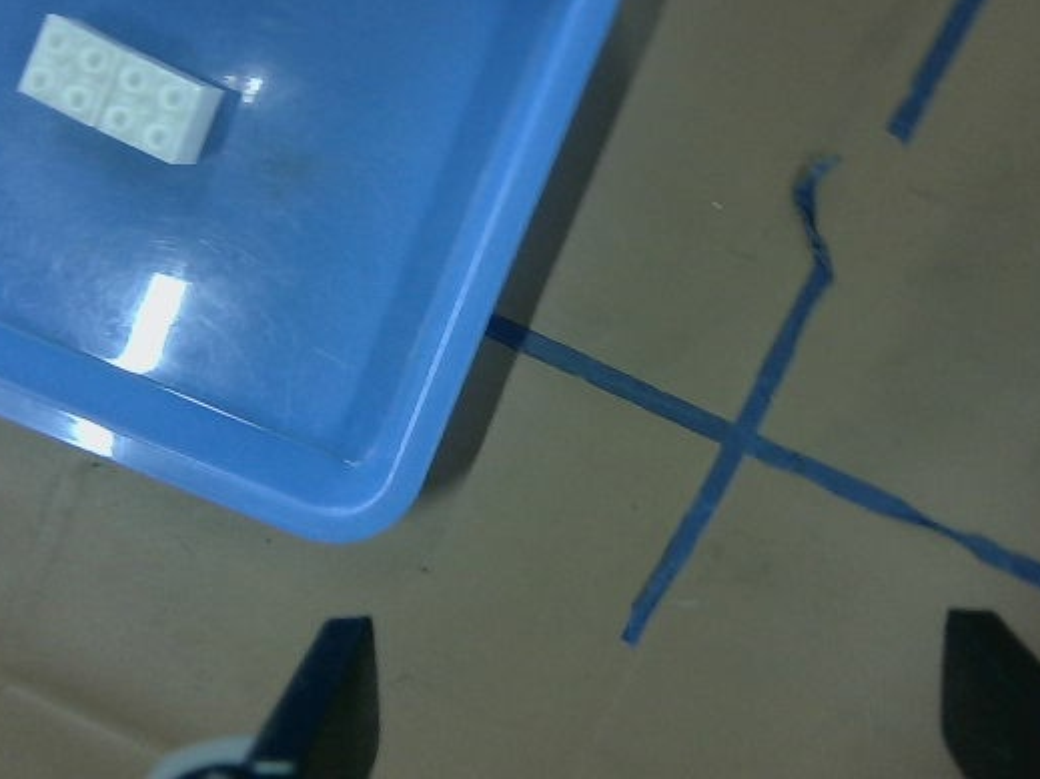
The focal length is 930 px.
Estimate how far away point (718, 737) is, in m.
0.40
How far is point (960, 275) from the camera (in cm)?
36.5
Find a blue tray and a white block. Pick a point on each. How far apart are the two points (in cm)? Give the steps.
Blue tray: pixel (249, 323), depth ≈ 38.3 cm
White block: pixel (81, 73), depth ≈ 35.1 cm
Difference in the image plane ≈ 10.9 cm
Depth difference = 38.3 − 35.1 = 3.2 cm
Distance = √(difference in the image plane² + depth difference²) = √(10.9² + 3.2²) = 11.4 cm
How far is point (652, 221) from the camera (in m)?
0.37
